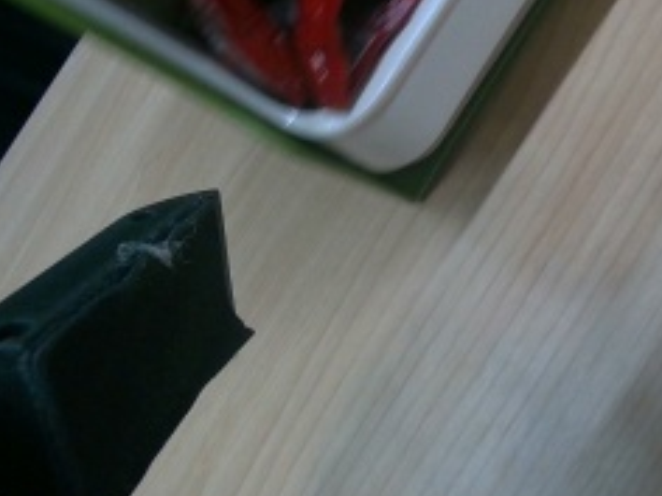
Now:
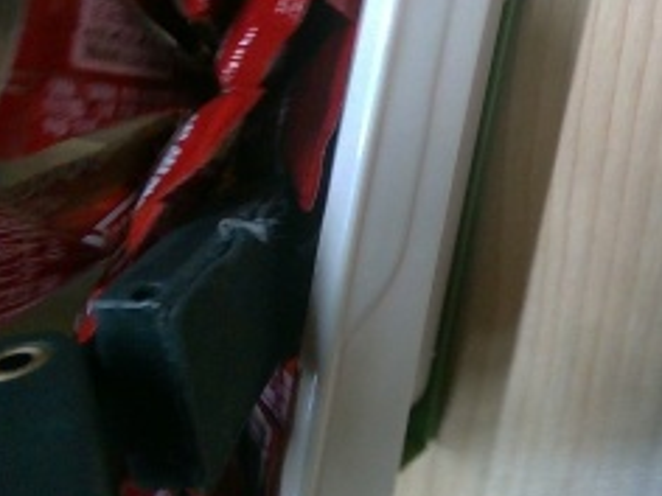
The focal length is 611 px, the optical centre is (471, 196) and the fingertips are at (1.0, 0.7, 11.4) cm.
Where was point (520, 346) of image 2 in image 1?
[519, 154]
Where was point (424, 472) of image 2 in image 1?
[405, 222]
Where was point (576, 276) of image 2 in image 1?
[585, 117]
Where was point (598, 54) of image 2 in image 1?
out of view
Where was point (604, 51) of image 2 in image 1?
out of view
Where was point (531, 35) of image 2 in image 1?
out of view
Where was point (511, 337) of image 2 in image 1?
[518, 142]
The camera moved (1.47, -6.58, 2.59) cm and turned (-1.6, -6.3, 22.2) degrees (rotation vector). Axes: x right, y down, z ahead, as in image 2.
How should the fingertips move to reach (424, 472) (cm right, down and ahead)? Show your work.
Same point in image 1: (405, 222)
Lens distortion: small
Corrected for the turn = (405, 222) rotated by (1.6, 6.3, -22.2) degrees = (482, 215)
Disparity in y = 215 - 472 = -257 px
Pixels from centre = 215 - 196 = 19 px
Depth = (focal length · move down - pixels from centre · move ahead) / disparity = (611 · (-6.58) - 19 · 2.59) / (-257) = (-4020.38 - 49.21) / (-257) = -4069.59 / (-257) = 15.8 cm
Right of the camera = (x - centre x) · depth / focal length = (424 - 471) · 15.8 / 611 = -1.2 cm
Down from the camera = (y - centre y) · depth / focal length = (472 - 196) · 15.8 / 611 = 7.1 cm
From the fingertips = (right, down, depth) - fingertips = (-1.2, 7.1, 15.8) - (1.0, 0.7, 11.4) = (-2.2, 6.4, 4.4) cm
Between the fingers? no
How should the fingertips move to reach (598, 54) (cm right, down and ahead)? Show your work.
Same point in image 1: out of view, so can't triangulate
Depth by eye ≈ 13.3 cm
Right of the camera = (x - centre x) · depth / focal length = (598 - 471) · 13.3 / 611 = 2.8 cm
Down from the camera = (y - centre y) · depth / focal length = (54 - 196) · 13.3 / 611 = -3.1 cm
From the fingertips = (right, down, depth) - fingertips = (2.8, -3.1, 13.3) - (1.0, 0.7, 11.4) = (1.8, -3.8, 1.9) cm
Between the fingers? no
